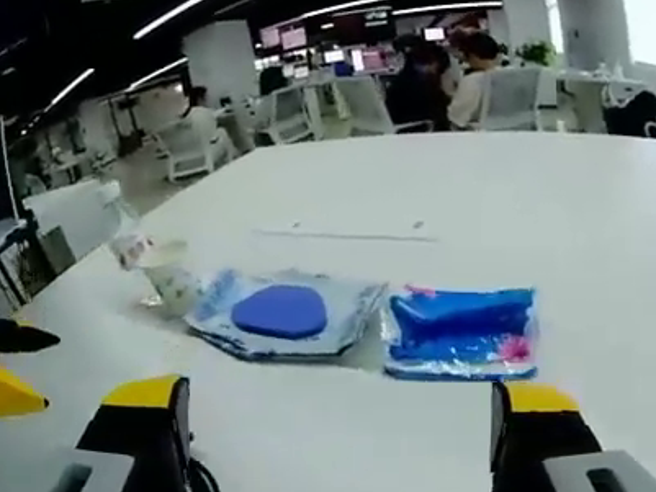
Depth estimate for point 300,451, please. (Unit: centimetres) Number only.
22.4

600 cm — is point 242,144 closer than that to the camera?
Yes.

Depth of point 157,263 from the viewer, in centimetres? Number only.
37.3

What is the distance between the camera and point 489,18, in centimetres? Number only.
425.1

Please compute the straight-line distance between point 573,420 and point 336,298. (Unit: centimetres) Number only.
30.6

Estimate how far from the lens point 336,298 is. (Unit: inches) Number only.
14.4

